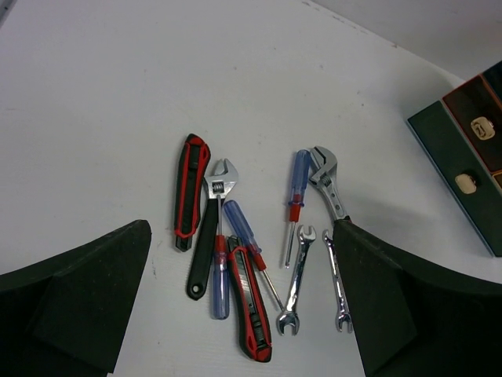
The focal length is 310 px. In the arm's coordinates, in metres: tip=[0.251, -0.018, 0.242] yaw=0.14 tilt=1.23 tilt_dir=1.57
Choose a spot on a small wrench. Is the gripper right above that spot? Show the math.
Small wrench: at (288, 317)
Going straight down, the gripper lands at: (174, 266)
Offset right in the picture ≈ 0.152 m
Offset up in the picture ≈ -0.064 m
Picture right, in the arm's axes = (cos(yaw), sin(yaw)) = (cos(0.14), sin(0.14)) = (0.990, 0.140)
Picture up, in the arm's axes = (-sin(yaw), cos(yaw)) = (-0.140, 0.990)
Move = offset right × picture right + offset up × picture up = 0.152 × (0.990, 0.140) + (-0.064) × (-0.140, 0.990) = (0.159, -0.042) m
Goal = tip + move = (0.251, -0.018) + (0.159, -0.042) = (0.410, -0.060) m
Distance to move = √(0.159² + (-0.042)²) = 0.164 m
Lined up (within 0.02 m)? 0.164 ≥ 0.02, so no
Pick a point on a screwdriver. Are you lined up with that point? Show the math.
Screwdriver: at (236, 217)
Going straight down, the gripper lands at: (174, 266)
Offset right in the picture ≈ 0.075 m
Offset up in the picture ≈ 0.063 m
Picture right, in the arm's axes = (cos(yaw), sin(yaw)) = (cos(0.14), sin(0.14)) = (0.990, 0.140)
Picture up, in the arm's axes = (-sin(yaw), cos(yaw)) = (-0.140, 0.990)
Move = offset right × picture right + offset up × picture up = 0.075 × (0.990, 0.140) + 0.063 × (-0.140, 0.990) = (0.065, 0.073) m
Goal = tip + move = (0.251, -0.018) + (0.065, 0.073) = (0.316, 0.055) m
Distance to move = √(0.065² + 0.073²) = 0.098 m
Lined up (within 0.02 m)? 0.098 ≥ 0.02, so no
